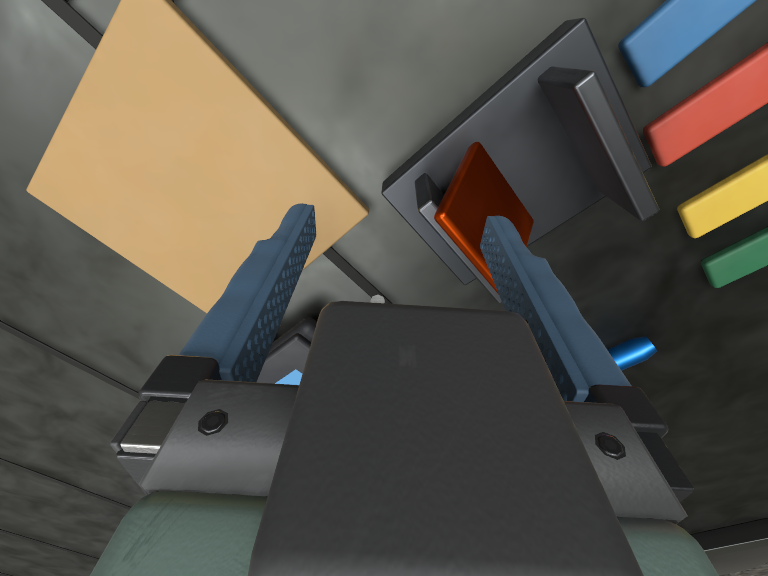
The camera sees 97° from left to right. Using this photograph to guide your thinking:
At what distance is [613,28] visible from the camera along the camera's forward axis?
19.4 cm

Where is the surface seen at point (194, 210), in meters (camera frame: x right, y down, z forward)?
(-0.141, -0.058, 0.255)

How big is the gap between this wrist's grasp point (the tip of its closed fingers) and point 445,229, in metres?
0.028

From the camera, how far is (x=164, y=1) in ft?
0.611

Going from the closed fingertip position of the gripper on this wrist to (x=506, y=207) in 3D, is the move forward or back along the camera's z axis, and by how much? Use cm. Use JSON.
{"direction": "forward", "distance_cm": 4.9}

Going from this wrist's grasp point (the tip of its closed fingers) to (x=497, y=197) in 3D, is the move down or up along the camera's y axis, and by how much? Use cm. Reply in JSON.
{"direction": "up", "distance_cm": 2.6}

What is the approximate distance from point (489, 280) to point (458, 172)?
6.4cm

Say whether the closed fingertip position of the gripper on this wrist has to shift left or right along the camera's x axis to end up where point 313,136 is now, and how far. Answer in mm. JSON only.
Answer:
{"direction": "left", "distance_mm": 55}

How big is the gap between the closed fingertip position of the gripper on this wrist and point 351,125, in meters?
0.103

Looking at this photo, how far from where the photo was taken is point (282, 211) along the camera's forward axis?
0.831 feet

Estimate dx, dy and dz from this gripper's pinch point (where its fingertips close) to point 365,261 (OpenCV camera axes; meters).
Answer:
(-0.023, 0.008, 0.121)

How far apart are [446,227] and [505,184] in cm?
7.0

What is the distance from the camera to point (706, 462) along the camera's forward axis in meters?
0.443

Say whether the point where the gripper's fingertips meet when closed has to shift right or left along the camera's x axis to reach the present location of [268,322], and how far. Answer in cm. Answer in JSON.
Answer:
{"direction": "left", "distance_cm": 4.3}

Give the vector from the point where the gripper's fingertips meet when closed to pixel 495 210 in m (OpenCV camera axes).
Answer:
(0.060, -0.017, 0.040)

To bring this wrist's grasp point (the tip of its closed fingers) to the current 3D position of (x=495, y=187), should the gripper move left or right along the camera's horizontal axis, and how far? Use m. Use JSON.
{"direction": "right", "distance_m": 0.061}

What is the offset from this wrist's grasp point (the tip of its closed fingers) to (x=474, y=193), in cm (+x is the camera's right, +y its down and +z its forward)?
(4.4, -2.4, 2.9)

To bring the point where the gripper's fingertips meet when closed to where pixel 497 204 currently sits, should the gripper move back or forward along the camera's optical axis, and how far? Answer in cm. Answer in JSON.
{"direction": "forward", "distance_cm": 4.3}

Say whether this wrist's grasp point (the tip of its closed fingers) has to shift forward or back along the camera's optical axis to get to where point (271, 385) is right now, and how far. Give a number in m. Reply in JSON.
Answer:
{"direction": "back", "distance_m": 0.101}

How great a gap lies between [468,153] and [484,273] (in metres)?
0.072
